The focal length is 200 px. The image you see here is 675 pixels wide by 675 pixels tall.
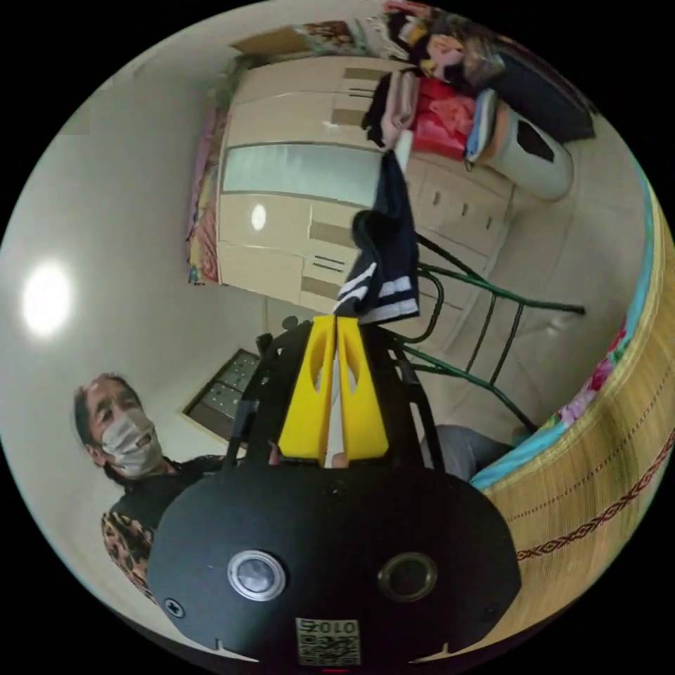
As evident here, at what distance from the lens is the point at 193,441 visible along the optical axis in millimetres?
2073

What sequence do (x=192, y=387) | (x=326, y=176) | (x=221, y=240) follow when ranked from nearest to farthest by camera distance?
(x=326, y=176) < (x=221, y=240) < (x=192, y=387)

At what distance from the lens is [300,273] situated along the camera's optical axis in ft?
5.895

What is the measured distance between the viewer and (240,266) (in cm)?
186.3

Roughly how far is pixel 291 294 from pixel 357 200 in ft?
3.670

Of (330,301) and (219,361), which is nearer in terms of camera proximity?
(330,301)

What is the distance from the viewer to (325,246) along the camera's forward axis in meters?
1.576

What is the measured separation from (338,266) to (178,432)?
301.1 centimetres

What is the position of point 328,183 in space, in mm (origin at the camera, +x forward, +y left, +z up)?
(1221, 83, 1257)

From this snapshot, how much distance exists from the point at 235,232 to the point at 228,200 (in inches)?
13.44

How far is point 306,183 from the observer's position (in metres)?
1.241

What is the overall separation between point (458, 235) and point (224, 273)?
2363 mm

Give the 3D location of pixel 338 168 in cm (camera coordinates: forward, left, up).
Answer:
(112.9, 0.6, 133.5)

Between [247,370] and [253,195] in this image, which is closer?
[253,195]

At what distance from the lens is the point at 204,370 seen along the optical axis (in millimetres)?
2903

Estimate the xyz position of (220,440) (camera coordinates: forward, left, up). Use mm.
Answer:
(2213, 1622, -1293)

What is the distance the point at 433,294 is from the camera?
1.571 m

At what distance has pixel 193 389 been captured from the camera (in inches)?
102.05

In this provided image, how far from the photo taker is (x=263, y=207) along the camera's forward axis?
142.1 centimetres

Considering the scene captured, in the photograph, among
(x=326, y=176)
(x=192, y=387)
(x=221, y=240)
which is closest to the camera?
(x=326, y=176)

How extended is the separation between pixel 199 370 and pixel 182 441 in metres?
1.263

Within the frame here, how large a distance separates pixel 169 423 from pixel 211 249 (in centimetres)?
246.9

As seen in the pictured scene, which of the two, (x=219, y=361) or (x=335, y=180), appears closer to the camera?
(x=335, y=180)
